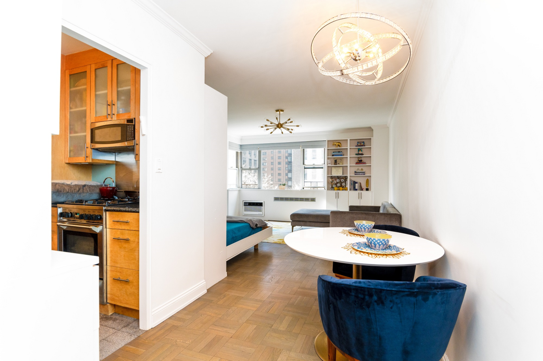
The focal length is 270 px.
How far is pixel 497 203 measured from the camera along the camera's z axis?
1.06 m

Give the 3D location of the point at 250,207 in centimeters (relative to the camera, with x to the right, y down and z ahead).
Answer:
(-63, 83, 833)

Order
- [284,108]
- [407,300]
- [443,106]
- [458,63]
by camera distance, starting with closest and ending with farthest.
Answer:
[407,300] → [458,63] → [443,106] → [284,108]

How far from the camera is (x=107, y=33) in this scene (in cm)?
184

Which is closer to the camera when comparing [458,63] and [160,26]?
[458,63]

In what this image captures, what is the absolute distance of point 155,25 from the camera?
7.40 ft

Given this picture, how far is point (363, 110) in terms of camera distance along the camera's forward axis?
5.46 metres

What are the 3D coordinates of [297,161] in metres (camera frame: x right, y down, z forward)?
(0.76, -0.55, 8.06)

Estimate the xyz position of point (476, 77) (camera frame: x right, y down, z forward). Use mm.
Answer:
(931, -465, 1244)

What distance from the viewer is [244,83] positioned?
12.9 feet

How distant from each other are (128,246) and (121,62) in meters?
1.76

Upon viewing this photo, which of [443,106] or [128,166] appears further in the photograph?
[128,166]

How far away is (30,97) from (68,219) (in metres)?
2.00

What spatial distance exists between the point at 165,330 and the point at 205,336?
0.35 metres

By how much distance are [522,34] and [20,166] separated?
5.67 feet

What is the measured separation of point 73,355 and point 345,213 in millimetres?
3127

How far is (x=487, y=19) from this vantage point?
115cm

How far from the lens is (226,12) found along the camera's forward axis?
7.38 ft

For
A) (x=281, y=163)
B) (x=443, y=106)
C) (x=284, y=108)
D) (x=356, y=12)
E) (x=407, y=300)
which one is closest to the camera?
(x=407, y=300)

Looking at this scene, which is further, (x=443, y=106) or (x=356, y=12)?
(x=356, y=12)

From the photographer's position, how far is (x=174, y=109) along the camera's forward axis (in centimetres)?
245

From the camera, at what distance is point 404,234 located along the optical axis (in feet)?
6.74

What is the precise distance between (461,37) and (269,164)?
6.99 m
